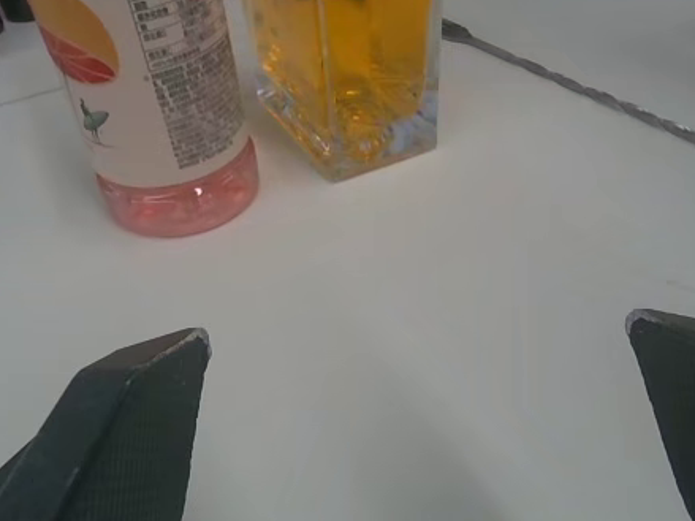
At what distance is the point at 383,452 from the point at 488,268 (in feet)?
0.252

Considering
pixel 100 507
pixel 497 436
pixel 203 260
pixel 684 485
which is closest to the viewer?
pixel 100 507

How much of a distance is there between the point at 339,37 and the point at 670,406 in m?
0.171

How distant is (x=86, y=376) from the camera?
0.076m

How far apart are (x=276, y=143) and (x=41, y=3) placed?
11.2 centimetres

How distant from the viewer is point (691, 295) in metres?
0.186

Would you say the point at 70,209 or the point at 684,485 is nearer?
the point at 684,485

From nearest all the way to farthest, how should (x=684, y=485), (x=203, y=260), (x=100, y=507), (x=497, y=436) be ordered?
(x=100, y=507), (x=684, y=485), (x=497, y=436), (x=203, y=260)

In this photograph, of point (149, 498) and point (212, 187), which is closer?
point (149, 498)

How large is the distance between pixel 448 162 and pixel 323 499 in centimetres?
15.0

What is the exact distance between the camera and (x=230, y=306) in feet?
0.656

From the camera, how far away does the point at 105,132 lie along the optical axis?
208mm

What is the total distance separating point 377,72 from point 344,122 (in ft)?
0.075

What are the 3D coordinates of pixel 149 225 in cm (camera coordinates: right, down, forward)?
(-7.2, -1.3, 22.8)

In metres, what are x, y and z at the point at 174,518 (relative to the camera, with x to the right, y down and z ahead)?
(-0.023, 0.034, 0.081)

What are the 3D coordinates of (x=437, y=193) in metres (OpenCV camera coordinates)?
(0.035, -0.026, 0.237)

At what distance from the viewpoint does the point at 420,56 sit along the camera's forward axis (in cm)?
23.0

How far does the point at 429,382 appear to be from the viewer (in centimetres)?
17.1

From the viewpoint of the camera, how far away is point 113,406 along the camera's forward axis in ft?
0.225

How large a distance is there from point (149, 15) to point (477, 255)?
0.413ft

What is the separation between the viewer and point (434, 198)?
23.5 cm

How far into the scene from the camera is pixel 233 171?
0.227m
